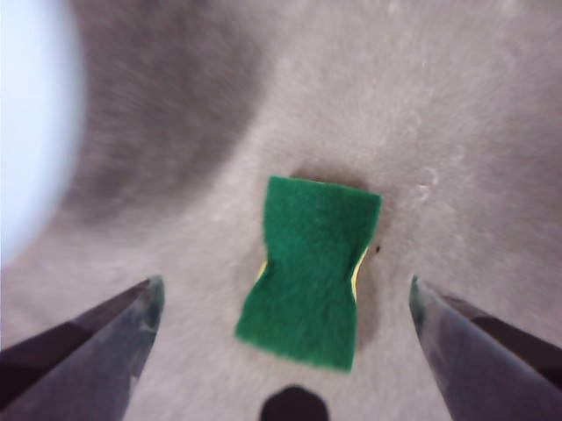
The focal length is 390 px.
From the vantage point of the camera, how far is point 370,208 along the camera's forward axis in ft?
0.727

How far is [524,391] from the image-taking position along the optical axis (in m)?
0.065

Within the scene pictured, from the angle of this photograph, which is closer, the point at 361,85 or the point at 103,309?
the point at 103,309

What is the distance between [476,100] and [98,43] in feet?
0.901

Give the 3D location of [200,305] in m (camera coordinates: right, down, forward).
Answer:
(-0.058, 0.064, 0.264)

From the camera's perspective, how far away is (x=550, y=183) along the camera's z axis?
0.243 m

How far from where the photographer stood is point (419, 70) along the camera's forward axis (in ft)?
0.877

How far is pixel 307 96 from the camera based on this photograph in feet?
0.907

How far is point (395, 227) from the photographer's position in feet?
0.828

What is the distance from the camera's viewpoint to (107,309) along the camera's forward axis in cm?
8.3

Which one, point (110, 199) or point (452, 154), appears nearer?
point (452, 154)

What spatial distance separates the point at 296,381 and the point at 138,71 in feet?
0.801

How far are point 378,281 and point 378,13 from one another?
18.6 cm

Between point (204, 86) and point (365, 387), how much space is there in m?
0.230

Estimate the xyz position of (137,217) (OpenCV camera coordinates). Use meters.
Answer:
(-0.105, 0.005, 0.278)

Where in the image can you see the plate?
[31,122]

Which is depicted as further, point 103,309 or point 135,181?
point 135,181

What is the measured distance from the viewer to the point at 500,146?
0.251 m

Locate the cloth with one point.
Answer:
(312,273)
